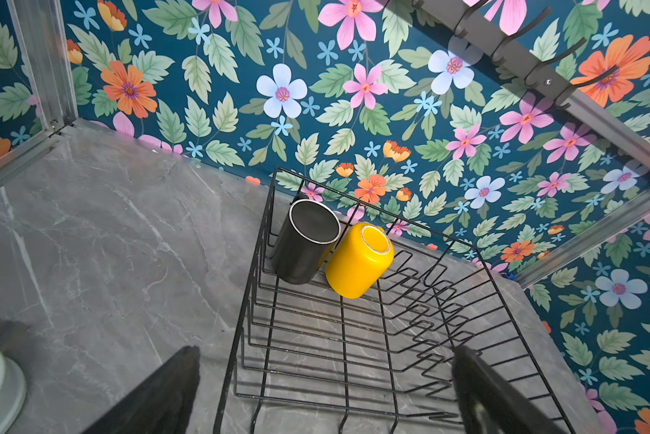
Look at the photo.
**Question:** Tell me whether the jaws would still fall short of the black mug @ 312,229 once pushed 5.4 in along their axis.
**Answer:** yes

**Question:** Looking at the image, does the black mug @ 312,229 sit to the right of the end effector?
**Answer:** no

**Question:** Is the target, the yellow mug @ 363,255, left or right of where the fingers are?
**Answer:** It's right for the yellow mug @ 363,255.

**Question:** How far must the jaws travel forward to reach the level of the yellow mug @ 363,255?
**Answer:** Estimated 24.3 cm.

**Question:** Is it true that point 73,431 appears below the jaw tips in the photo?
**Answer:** Yes.

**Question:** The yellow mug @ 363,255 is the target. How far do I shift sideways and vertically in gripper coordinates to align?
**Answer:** The gripper should go 5.6 cm to the right and 12.7 cm down.

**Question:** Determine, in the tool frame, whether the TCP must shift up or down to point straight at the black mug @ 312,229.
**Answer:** To aim directly at the black mug @ 312,229, the end effector must shift, in its own frame, down.

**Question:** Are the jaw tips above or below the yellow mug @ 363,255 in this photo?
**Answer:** In the photo, the jaw tips are below the yellow mug @ 363,255.

